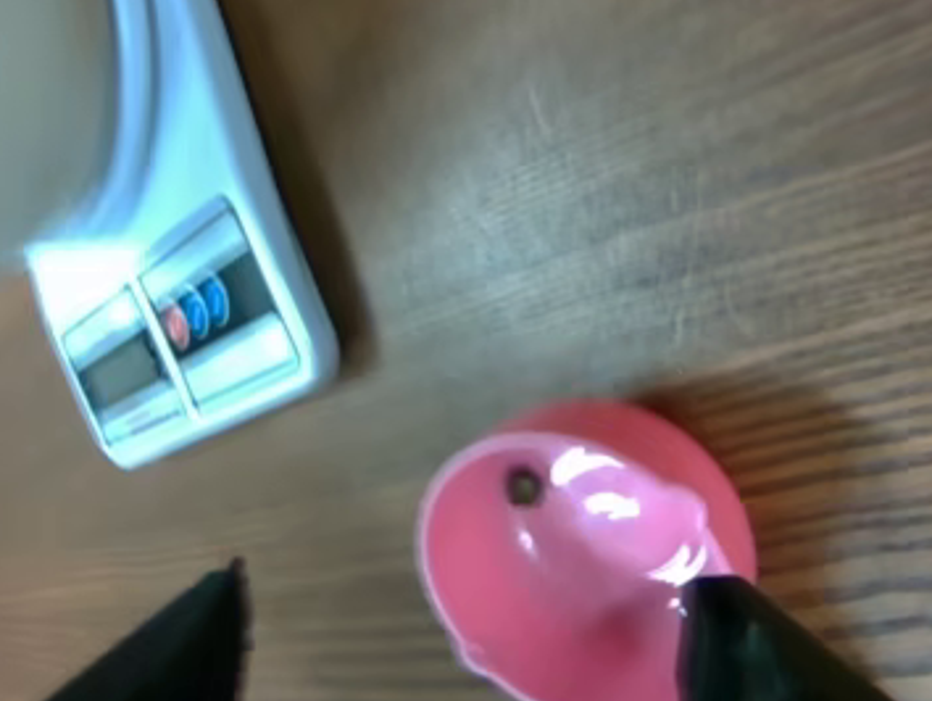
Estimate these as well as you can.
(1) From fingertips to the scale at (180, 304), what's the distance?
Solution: 22.2 centimetres.
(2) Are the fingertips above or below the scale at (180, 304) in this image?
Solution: Below.
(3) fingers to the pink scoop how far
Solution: 12.1 centimetres.
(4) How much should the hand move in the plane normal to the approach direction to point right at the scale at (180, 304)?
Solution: 10.2 centimetres left, 5.0 centimetres down.
